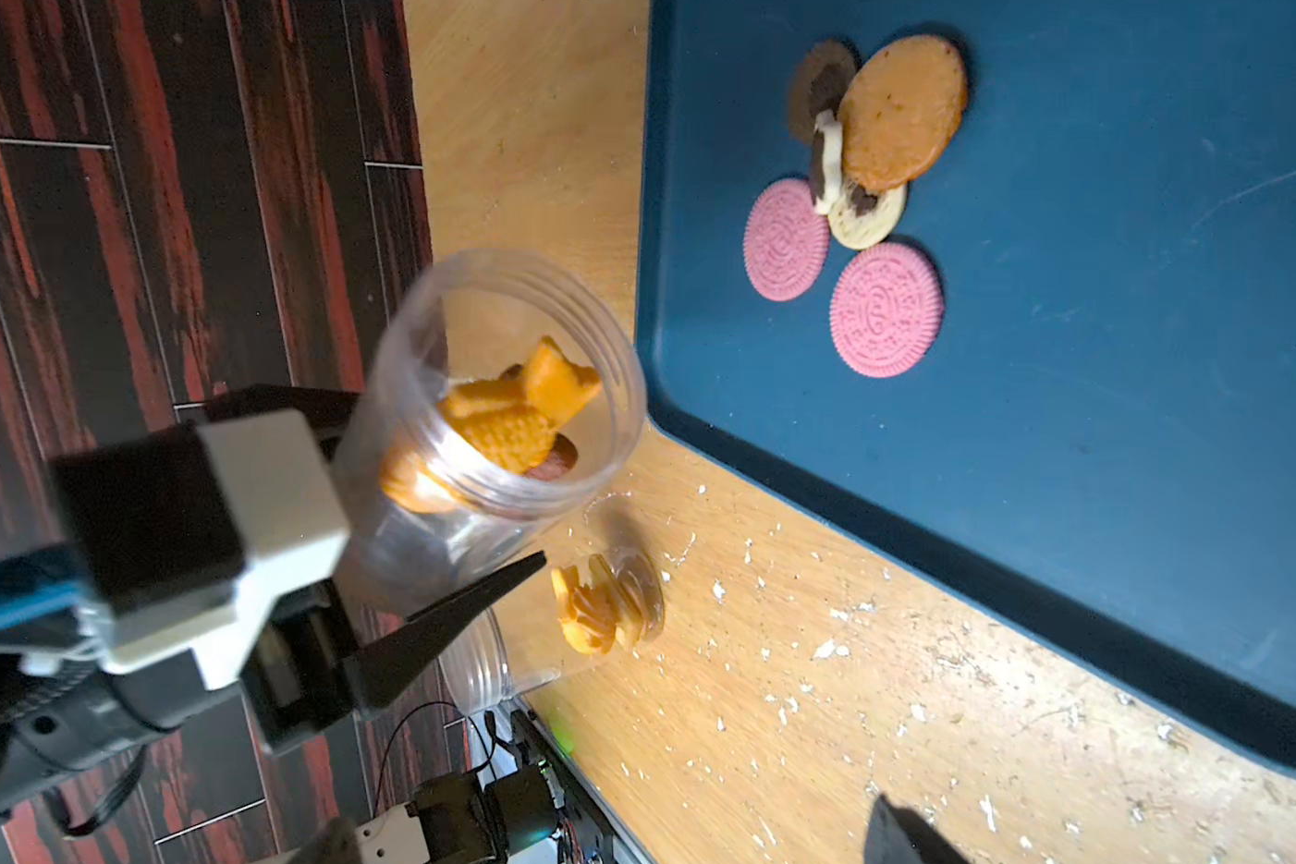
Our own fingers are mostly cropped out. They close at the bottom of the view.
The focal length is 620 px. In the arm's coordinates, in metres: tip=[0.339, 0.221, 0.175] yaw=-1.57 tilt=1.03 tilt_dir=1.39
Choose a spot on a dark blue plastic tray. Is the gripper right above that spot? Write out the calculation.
Dark blue plastic tray: at (1172, 455)
Spot straight below the gripper: (1110, 589)
Offset right in the image ≈ 0.006 m
Offset up in the image ≈ 0.038 m
Image right, in the arm's axes = (cos(yaw), sin(yaw)) = (cos(-1.57), sin(-1.57)) = (0.001, -1.000)
Image up, in the arm's axes = (-sin(yaw), cos(yaw)) = (1.000, 0.001)
Move = offset right · image right + offset up · image up = 0.006 · (0.001, -1.000) + 0.038 · (1.000, 0.001) = (0.038, -0.006) m
Goal = tip + move = (0.339, 0.221) + (0.038, -0.006) = (0.377, 0.215) m
Length of the move = √(0.038² + (-0.006)²) = 0.038 m
Lined up (within 0.02 m)? 0.038 ≥ 0.02, so no
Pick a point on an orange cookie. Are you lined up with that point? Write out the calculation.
Orange cookie: at (901, 108)
Spot straight below the gripper: (1110, 589)
Offset right in the image ≈ -0.078 m
Offset up in the image ≈ 0.127 m
Image right, in the arm's axes = (cos(yaw), sin(yaw)) = (cos(-1.57), sin(-1.57)) = (0.001, -1.000)
Image up, in the arm's axes = (-sin(yaw), cos(yaw)) = (1.000, 0.001)
Move = offset right · image right + offset up · image up = -0.078 · (0.001, -1.000) + 0.127 · (1.000, 0.001) = (0.127, 0.078) m
Goal = tip + move = (0.339, 0.221) + (0.127, 0.078) = (0.466, 0.299) m
Length of the move = √(0.127² + 0.078²) = 0.149 m
Lined up (within 0.02 m)? 0.149 ≥ 0.02, so no
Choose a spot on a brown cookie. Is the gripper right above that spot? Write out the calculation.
Brown cookie: at (827, 69)
Spot straight below the gripper: (1110, 589)
Offset right in the image ≈ -0.113 m
Offset up in the image ≈ 0.145 m
Image right, in the arm's axes = (cos(yaw), sin(yaw)) = (cos(-1.57), sin(-1.57)) = (0.001, -1.000)
Image up, in the arm's axes = (-sin(yaw), cos(yaw)) = (1.000, 0.001)
Move = offset right · image right + offset up · image up = -0.113 · (0.001, -1.000) + 0.145 · (1.000, 0.001) = (0.145, 0.113) m
Goal = tip + move = (0.339, 0.221) + (0.145, 0.113) = (0.484, 0.334) m
Length of the move = √(0.145² + 0.113²) = 0.184 m
Lined up (within 0.02 m)? 0.184 ≥ 0.02, so no
